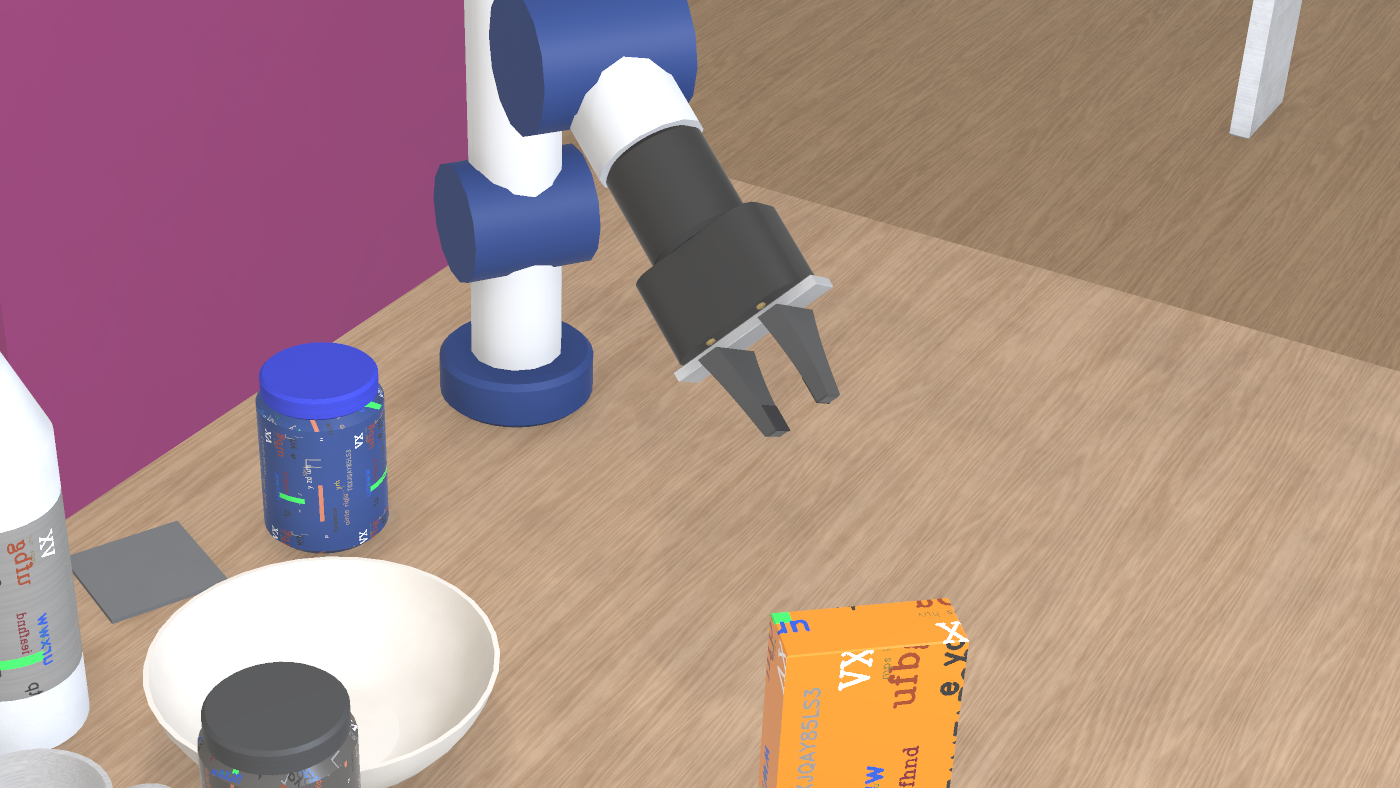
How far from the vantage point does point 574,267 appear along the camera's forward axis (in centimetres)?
173.9

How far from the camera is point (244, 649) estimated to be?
1.278m

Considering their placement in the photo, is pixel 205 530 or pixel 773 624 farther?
pixel 205 530

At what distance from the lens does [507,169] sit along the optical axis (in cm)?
145.4

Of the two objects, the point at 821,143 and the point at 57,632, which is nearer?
the point at 57,632

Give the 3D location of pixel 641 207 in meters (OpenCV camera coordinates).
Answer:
(-0.031, -0.099, 1.167)

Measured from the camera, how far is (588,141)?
1184 millimetres

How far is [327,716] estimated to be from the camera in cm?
105.3

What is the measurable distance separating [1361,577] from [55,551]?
80.9 cm

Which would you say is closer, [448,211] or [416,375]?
[448,211]

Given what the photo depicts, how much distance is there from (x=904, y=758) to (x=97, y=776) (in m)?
0.405

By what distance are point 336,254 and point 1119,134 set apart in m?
1.898

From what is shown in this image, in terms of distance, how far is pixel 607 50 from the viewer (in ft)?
3.855

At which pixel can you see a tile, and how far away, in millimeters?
(145, 571), 1370 millimeters

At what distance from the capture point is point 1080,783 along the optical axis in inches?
48.86

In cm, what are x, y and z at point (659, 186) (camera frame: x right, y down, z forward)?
(-2.1, -10.9, 116.1)

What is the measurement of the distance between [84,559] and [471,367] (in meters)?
0.300

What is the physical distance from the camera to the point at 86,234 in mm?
2104
